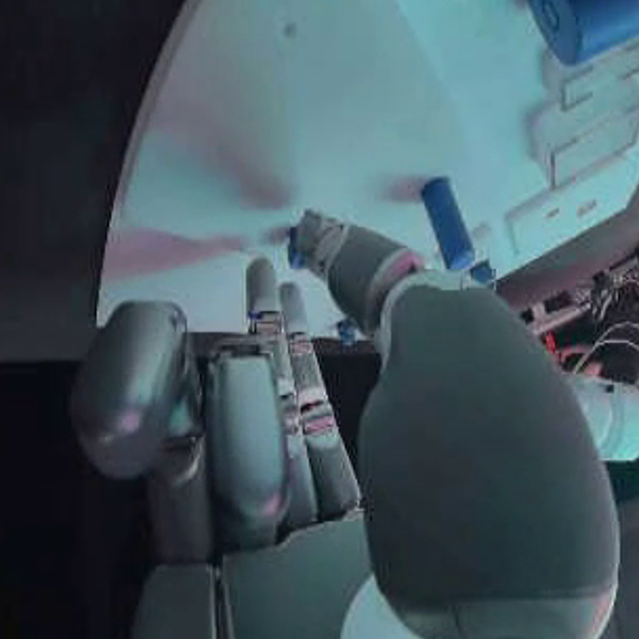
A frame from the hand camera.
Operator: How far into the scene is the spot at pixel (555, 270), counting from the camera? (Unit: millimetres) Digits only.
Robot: 375
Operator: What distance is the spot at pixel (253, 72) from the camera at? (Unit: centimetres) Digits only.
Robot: 8.2
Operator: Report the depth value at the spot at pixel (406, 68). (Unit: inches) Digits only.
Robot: 3.5
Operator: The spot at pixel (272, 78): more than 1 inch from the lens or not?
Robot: Yes.
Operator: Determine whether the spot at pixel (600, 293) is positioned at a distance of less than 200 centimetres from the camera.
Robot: Yes.
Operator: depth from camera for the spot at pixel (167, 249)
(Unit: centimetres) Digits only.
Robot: 13.9
